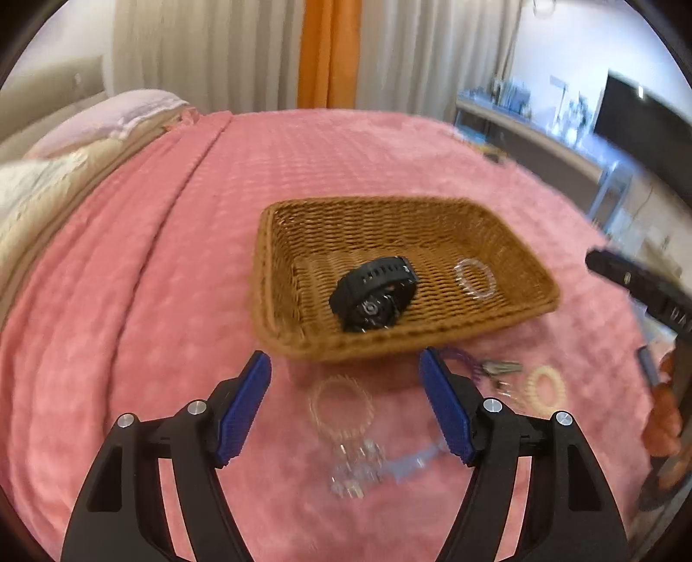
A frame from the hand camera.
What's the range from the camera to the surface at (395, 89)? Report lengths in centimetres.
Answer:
154.7 cm.
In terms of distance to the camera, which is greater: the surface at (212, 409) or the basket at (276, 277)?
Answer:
The basket at (276, 277).
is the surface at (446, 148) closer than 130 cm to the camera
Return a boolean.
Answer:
True
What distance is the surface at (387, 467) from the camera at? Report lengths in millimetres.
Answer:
153 mm.
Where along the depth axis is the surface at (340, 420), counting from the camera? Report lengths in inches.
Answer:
7.0 in.
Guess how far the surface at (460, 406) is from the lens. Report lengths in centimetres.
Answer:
7.4 cm.
